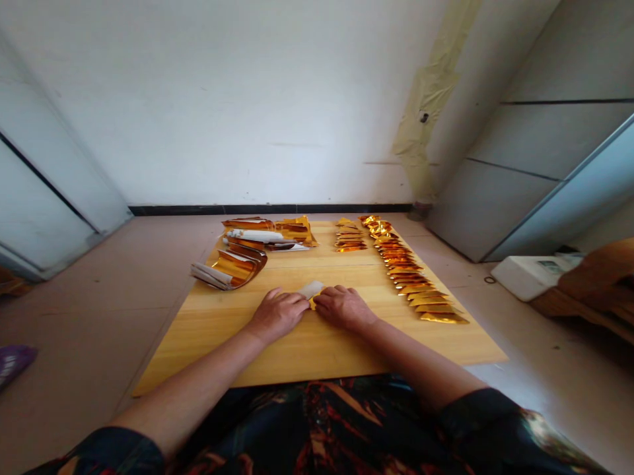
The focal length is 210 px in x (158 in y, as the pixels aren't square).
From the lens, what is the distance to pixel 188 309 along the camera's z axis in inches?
17.03

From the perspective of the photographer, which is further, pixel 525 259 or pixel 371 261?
pixel 525 259

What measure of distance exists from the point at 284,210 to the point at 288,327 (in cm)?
157.8

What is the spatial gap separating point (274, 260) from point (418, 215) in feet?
5.914

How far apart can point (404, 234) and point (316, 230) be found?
3.831 feet

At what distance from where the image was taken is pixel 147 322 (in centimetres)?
94.6

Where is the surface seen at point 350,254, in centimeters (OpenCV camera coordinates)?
(9.9, 6.6, 60.7)

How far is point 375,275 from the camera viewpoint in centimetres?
53.3

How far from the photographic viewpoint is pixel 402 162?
63.83 inches

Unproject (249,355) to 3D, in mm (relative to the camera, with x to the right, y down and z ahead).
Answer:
(-100, 234, 316)

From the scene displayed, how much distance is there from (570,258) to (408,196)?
3.697 ft

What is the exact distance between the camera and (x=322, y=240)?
65.7 centimetres

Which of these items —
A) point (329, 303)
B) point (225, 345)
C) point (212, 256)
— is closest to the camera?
point (225, 345)

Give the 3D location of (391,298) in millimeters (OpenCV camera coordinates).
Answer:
(168, 180, 467)

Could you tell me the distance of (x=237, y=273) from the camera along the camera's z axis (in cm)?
49.9

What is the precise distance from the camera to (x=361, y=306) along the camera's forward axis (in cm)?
38.6

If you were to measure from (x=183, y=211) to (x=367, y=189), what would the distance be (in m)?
1.601

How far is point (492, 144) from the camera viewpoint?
1.152 meters

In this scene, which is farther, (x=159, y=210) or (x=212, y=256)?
(x=159, y=210)

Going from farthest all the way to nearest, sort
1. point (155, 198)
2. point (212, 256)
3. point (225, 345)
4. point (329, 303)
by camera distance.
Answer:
point (155, 198) → point (212, 256) → point (329, 303) → point (225, 345)

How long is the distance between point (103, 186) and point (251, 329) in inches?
74.34

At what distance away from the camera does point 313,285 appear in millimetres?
492

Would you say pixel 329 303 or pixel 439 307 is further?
pixel 439 307
